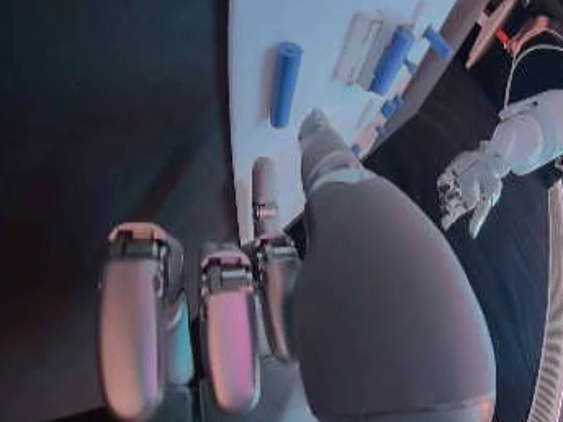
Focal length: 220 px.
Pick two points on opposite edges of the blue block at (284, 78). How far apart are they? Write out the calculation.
Real span ≈ 4.9 cm
Endpoints: (278, 128), (290, 42)
Span in pixels = √((290 − 278)² + (128 − 42)²) = 87 px
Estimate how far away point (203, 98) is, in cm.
10.9
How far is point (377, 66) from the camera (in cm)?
19.1
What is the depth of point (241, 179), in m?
0.187
